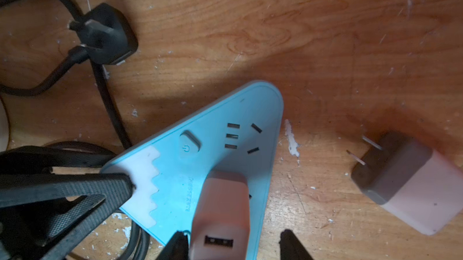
Question: State the distance between the gripper fingertips and the white plug near (x=219, y=216).
(A) 2 cm
(B) 3 cm
Answer: A

